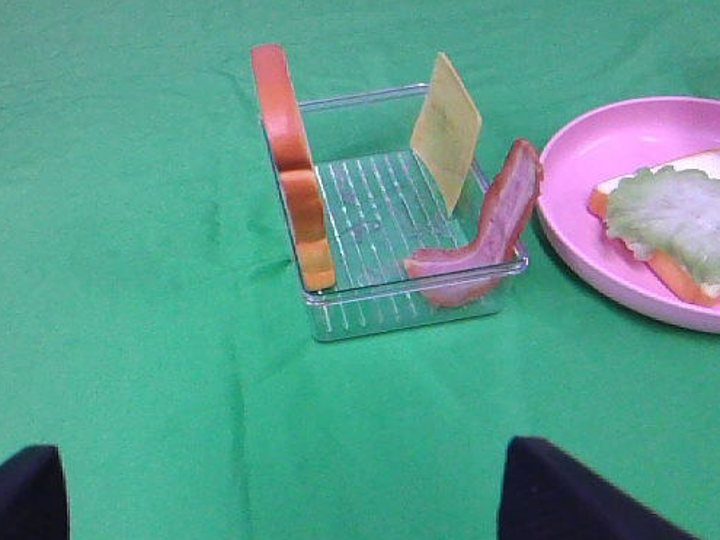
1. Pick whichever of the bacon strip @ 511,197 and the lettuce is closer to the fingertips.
Between the bacon strip @ 511,197 and the lettuce, the closer to the fingers is the bacon strip.
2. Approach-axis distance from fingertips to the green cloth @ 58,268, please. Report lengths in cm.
Only counting the approach direction, the green cloth is forward of the fingertip plane by 38.2 centimetres.
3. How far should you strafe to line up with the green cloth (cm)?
Seen from the wrist camera, the green cloth is offset from the fingertips by 15.1 centimetres left.
